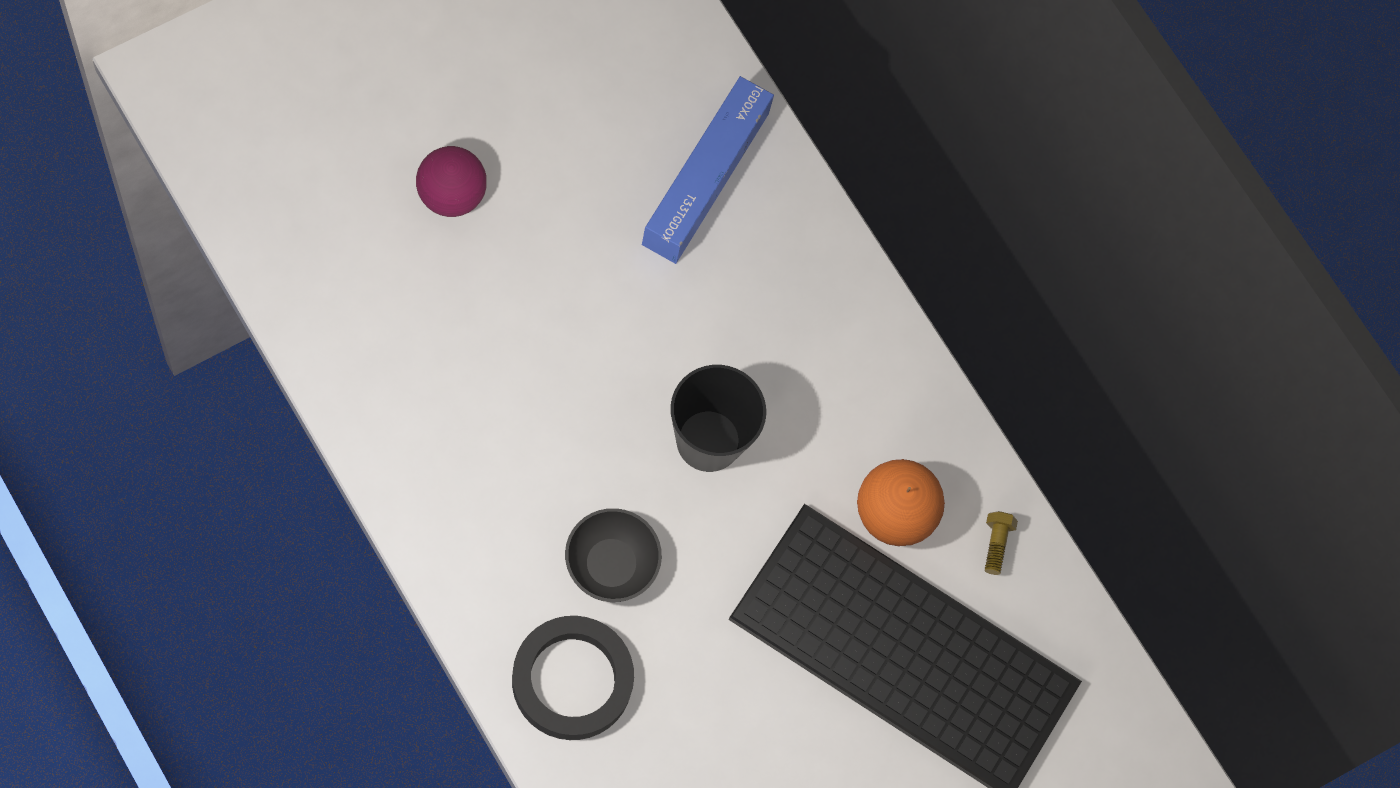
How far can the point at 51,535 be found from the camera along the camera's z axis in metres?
3.302

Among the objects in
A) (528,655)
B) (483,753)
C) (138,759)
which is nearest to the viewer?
(138,759)

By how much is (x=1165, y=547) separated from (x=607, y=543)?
2.287 feet

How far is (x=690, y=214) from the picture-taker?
8.114 feet

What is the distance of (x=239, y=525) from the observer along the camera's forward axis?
10.921 ft

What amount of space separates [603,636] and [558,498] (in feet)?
0.470

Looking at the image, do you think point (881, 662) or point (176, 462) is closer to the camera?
point (881, 662)

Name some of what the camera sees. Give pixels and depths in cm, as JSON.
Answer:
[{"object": "ball", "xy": [451, 181], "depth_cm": 244.2}, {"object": "cup", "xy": [716, 416], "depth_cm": 245.6}]

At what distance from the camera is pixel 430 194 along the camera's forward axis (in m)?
2.450

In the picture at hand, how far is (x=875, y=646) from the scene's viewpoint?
2.386 metres

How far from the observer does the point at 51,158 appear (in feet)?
11.363

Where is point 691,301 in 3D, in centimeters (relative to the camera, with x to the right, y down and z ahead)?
(-0.8, -8.8, 249.5)

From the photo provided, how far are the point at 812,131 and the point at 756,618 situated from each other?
3.029 ft

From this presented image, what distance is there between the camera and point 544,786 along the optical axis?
233.4 cm

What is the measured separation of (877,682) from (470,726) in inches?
39.98

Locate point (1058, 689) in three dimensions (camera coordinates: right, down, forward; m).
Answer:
(0.326, 0.269, 2.389)

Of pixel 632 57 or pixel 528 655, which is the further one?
pixel 632 57

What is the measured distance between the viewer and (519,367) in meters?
2.457
